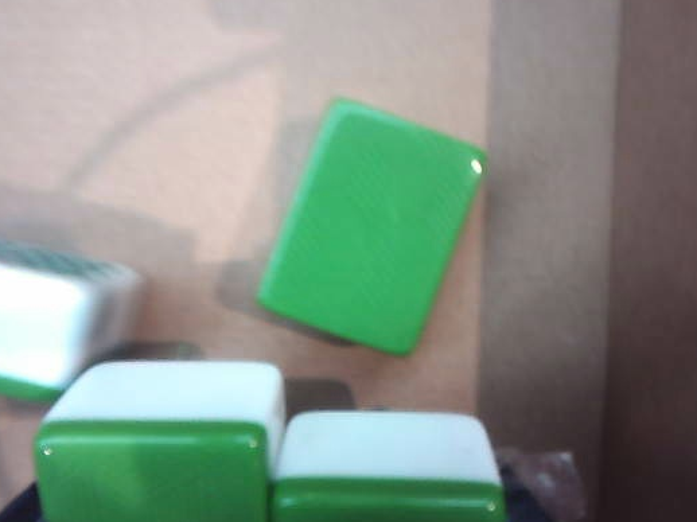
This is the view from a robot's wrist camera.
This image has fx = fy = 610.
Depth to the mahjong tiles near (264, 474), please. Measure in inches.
3.3 in.
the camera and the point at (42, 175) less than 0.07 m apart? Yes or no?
No.
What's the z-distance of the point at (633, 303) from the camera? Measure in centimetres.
13.3 cm.
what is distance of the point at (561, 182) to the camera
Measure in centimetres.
14.0 cm.
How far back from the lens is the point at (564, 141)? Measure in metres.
0.139 m.
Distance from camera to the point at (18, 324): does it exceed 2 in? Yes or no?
Yes.
